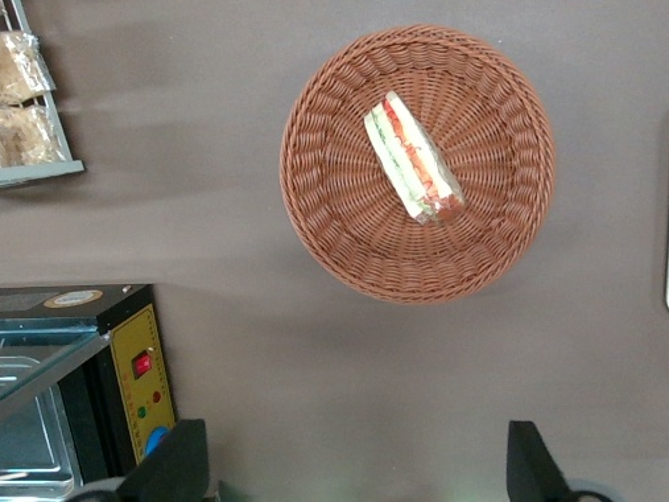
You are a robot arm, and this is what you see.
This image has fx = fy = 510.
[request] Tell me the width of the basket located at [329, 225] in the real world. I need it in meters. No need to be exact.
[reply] ~0.29 m.
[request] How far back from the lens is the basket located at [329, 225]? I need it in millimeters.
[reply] ~598 mm.
